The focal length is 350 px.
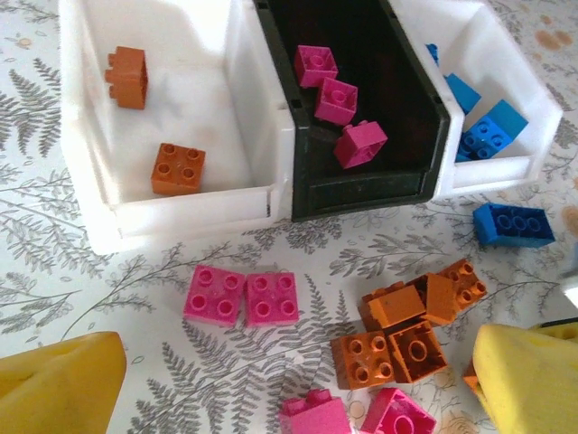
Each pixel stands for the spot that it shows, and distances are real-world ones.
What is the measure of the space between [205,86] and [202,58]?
23mm

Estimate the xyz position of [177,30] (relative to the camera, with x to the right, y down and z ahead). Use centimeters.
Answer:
(-8.9, -14.6, 27.1)

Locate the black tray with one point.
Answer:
(361, 190)

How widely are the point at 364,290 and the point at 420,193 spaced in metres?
0.09

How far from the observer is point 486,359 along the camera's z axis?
8.9cm

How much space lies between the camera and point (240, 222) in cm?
22.4

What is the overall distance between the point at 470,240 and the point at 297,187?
0.18 meters

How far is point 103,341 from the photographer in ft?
0.28

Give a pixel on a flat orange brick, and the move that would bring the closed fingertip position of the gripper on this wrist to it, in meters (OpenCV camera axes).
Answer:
(178, 168), offset (-0.080, -0.068, 0.147)

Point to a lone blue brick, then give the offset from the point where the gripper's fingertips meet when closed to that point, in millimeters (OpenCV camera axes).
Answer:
[514, 225], offset (190, -27, 208)

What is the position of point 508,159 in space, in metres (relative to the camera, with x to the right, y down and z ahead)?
(0.186, -0.050, 0.298)

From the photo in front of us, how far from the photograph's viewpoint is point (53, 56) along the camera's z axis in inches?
10.98

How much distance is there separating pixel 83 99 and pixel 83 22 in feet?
0.22

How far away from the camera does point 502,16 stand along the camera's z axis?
1.631ft

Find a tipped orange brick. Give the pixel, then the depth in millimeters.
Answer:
(127, 76), 251 millimeters

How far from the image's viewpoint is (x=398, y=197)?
0.873ft

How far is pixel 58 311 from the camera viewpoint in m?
0.21

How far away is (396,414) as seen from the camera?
209mm

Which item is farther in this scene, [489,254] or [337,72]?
[337,72]

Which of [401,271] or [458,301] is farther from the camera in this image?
[401,271]

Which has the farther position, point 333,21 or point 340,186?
point 333,21
